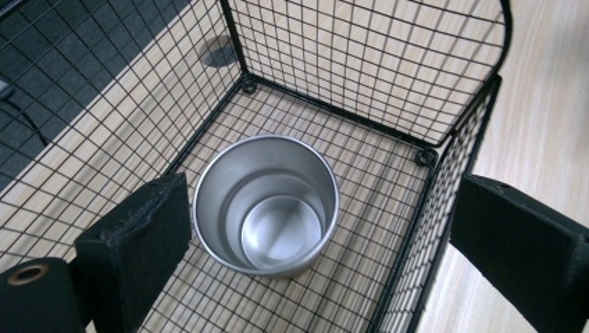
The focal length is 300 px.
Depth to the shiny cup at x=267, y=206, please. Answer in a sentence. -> The depth is 25.3 cm.
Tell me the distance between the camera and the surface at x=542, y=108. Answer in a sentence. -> The depth is 28.1 cm.
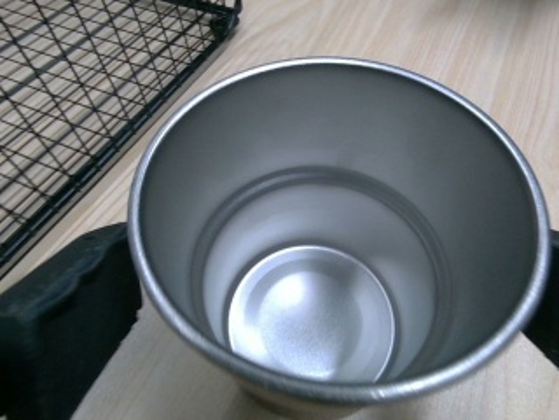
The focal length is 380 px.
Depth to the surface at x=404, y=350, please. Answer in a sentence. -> The depth is 10.9 cm.
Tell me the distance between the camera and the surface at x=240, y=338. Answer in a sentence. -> The depth is 12.3 cm.
